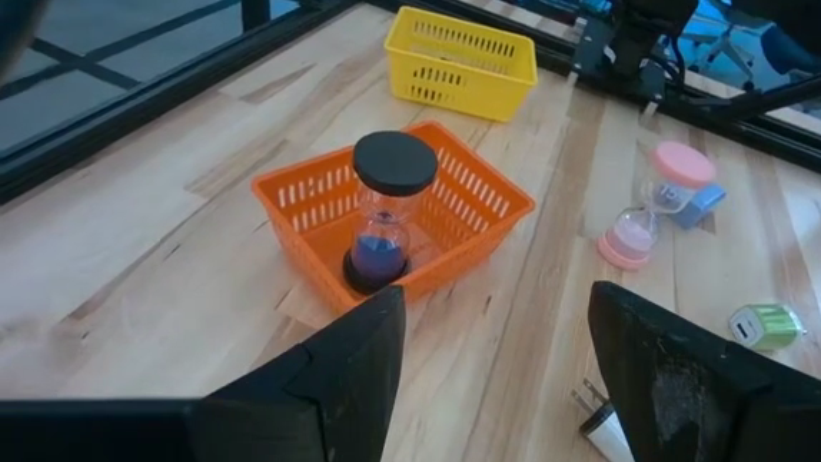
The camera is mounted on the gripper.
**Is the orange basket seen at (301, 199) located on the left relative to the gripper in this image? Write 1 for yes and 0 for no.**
1

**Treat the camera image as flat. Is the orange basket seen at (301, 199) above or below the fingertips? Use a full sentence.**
The orange basket seen at (301, 199) appears above the fingertips in the camera image.

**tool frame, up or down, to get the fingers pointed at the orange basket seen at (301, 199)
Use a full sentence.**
In the end effector's frame, the vertical direction toward the orange basket seen at (301, 199) is down.

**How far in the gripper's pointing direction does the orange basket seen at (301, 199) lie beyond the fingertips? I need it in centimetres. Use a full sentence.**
Along where the gripper points, the separation between its tips and the orange basket seen at (301, 199) is 19.7 centimetres.

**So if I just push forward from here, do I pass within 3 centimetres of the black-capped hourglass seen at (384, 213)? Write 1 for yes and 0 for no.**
0

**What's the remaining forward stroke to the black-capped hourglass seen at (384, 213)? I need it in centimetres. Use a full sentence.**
The approach depth from the fingertips to the black-capped hourglass seen at (384, 213) is about 15.4 centimetres.

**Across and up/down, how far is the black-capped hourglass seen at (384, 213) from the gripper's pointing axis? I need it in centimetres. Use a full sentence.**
To line the gripper up with the black-capped hourglass seen at (384, 213) in its own frame, it should move 5.4 centimetres left and 2.9 centimetres down.

